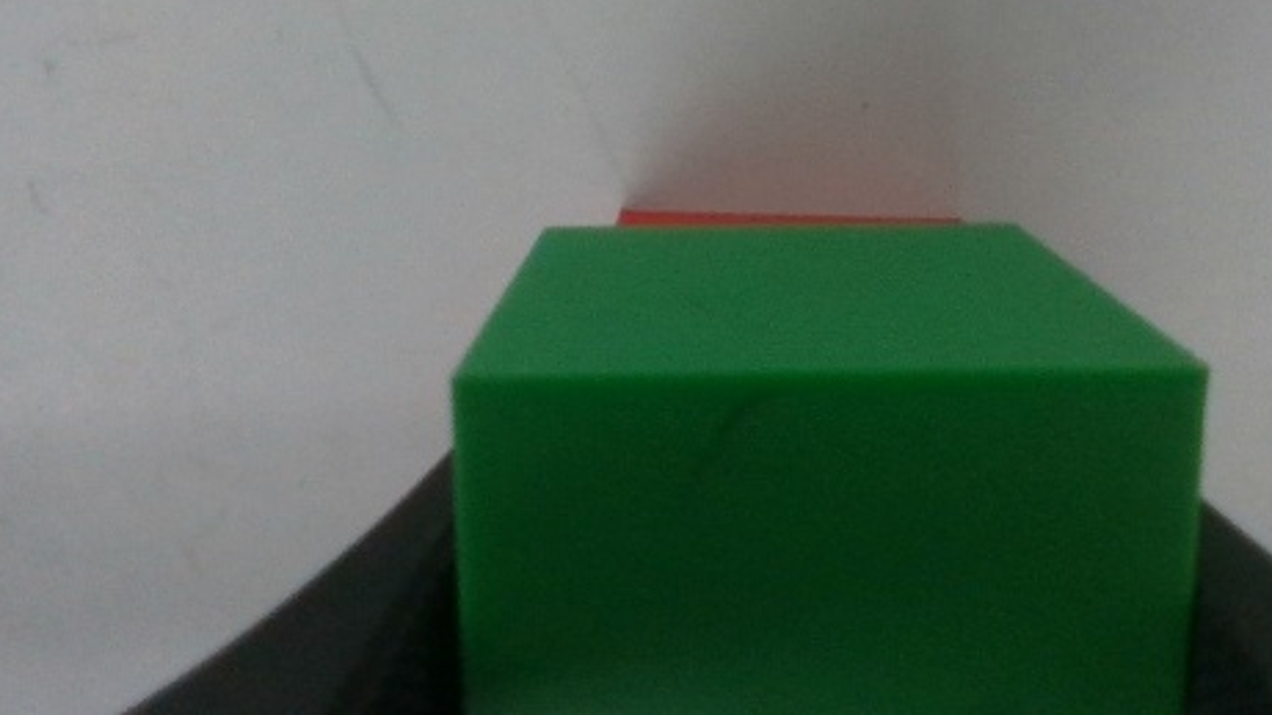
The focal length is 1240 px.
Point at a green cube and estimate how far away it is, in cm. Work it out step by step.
Position in the image: (829, 437)
Edge pixels: (456, 469), (1198, 469)
Size in pixels = 1198 - 456 = 742 px
Actual size ~ 5.2 cm
Distance from the camera = focal length * actual size / size in pixels = 1240 * 5.2 / 742 = 8.7 cm
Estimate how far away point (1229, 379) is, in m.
0.182
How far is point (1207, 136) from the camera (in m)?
0.176
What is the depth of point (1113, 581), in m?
0.090
